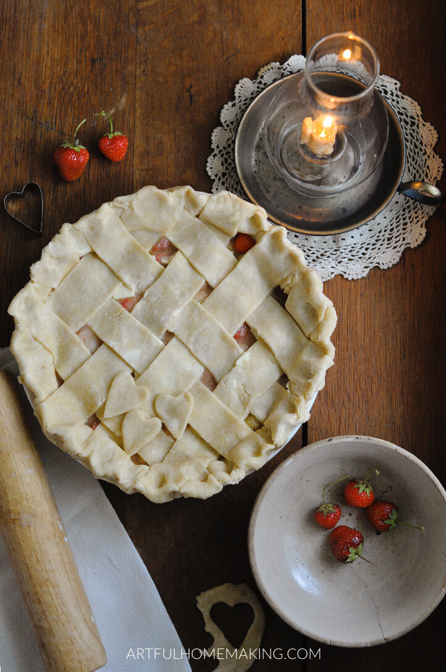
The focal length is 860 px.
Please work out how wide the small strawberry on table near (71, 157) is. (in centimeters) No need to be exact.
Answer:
3 cm
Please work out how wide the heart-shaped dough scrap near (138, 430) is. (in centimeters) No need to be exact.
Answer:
3 cm
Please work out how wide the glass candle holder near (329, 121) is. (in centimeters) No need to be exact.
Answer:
10 cm
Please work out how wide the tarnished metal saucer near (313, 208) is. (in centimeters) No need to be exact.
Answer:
13 cm
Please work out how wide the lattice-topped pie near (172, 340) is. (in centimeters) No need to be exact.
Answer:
24 cm
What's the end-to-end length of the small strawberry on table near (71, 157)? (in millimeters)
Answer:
53 mm
